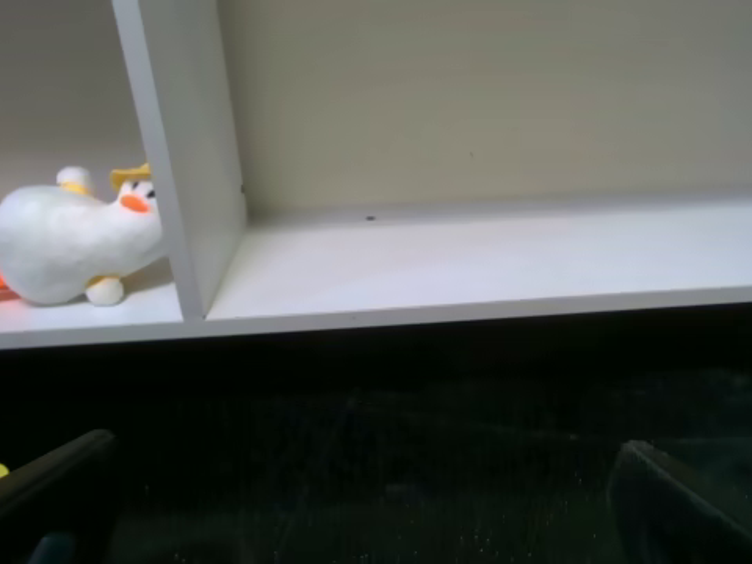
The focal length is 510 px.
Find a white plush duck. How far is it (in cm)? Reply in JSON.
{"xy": [65, 243], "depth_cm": 31.5}
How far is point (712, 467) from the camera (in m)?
0.31
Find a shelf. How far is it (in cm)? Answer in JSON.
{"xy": [527, 259], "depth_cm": 37.3}
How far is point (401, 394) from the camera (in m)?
0.38
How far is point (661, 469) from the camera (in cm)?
8.4
